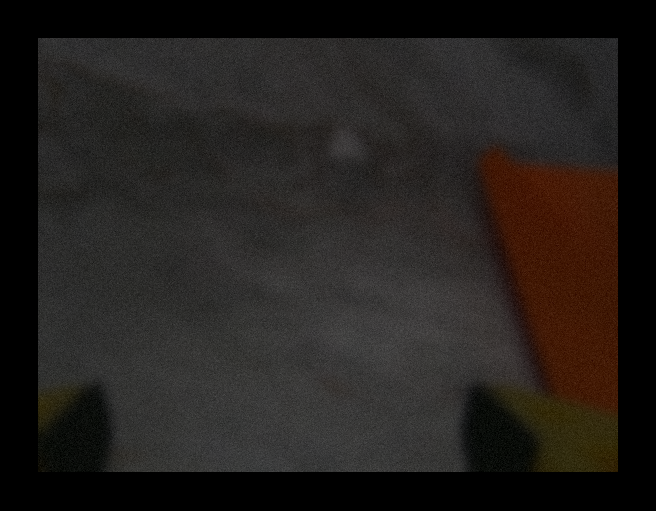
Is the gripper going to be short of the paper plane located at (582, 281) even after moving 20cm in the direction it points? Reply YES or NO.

NO

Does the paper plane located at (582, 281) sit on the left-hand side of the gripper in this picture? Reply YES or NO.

NO

